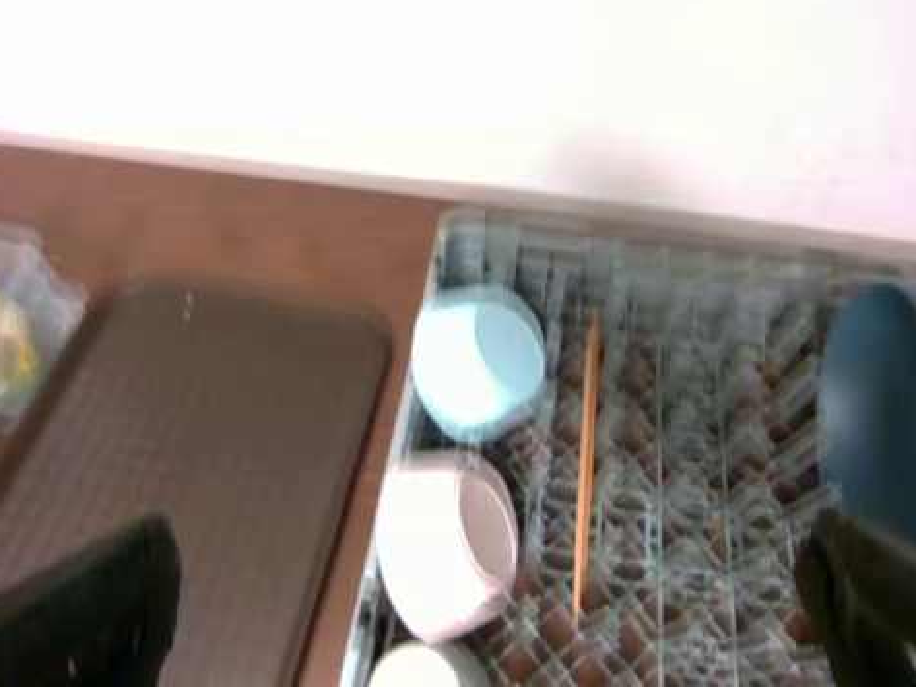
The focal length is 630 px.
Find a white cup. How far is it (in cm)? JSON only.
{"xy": [449, 530], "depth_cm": 40.4}
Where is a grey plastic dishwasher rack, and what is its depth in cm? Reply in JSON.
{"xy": [711, 495], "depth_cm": 53.0}
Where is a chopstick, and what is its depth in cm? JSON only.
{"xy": [594, 319], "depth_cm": 61.5}
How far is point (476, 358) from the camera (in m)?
0.478
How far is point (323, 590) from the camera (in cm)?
49.9
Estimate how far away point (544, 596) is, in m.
0.490
